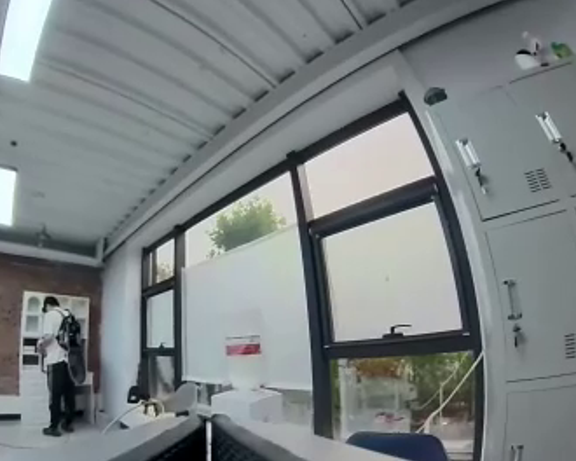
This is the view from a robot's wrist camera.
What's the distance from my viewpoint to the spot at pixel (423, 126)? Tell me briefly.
I'd estimate 1.71 metres.
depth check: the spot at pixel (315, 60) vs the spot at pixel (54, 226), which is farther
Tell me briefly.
That would be the spot at pixel (54, 226).
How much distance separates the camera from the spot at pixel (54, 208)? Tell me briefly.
Roughly 2.72 metres from the viewpoint.
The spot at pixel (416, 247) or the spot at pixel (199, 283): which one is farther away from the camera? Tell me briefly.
That would be the spot at pixel (199, 283).
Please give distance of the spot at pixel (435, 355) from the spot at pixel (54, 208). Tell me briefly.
approx 4.35 metres
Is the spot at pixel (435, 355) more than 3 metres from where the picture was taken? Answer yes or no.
No
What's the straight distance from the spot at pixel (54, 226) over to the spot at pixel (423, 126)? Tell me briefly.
~4.62 metres
